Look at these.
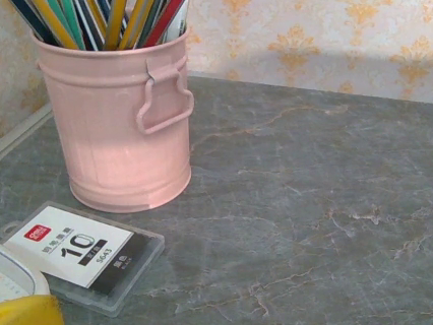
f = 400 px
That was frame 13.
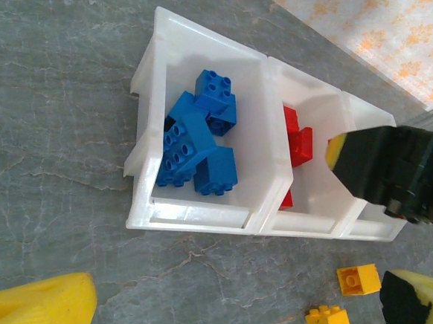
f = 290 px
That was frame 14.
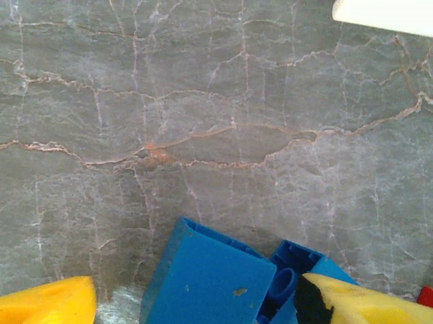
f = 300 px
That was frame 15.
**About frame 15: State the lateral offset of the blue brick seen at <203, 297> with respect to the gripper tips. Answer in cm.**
right 0.4

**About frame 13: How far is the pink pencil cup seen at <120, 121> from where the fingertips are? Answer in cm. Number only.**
17.4

